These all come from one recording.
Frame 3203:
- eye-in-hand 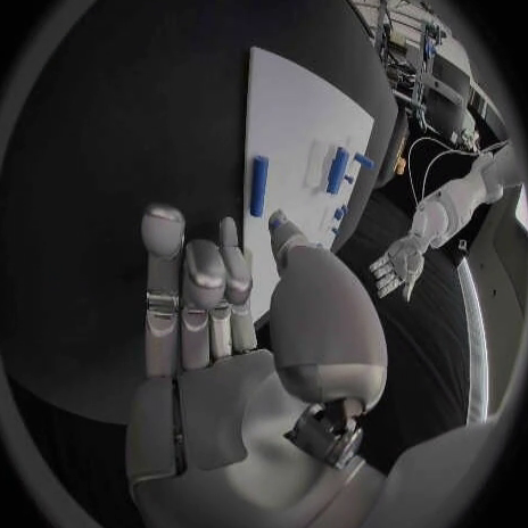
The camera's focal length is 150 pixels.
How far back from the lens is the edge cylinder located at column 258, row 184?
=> Approximately 13.8 cm.
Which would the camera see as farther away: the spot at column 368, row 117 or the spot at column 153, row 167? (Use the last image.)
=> The spot at column 368, row 117.
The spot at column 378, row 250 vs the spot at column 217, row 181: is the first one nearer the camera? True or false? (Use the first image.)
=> False.
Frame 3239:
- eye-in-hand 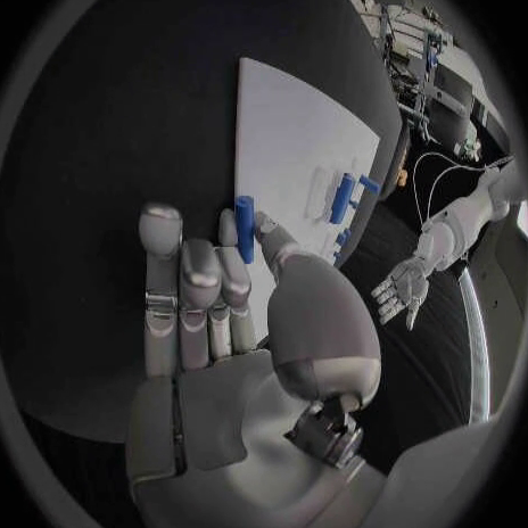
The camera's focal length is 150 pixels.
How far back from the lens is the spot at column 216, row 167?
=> Approximately 9.5 cm.
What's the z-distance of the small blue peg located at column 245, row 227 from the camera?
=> Approximately 12.5 cm.
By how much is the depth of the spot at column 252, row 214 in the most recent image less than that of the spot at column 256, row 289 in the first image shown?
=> 16.1 cm.
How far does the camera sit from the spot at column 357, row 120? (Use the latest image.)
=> Approximately 17.0 cm.
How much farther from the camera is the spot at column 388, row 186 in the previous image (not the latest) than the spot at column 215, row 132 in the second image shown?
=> 212.4 cm.
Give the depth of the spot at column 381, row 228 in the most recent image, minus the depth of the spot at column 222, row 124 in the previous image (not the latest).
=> 168.6 cm.
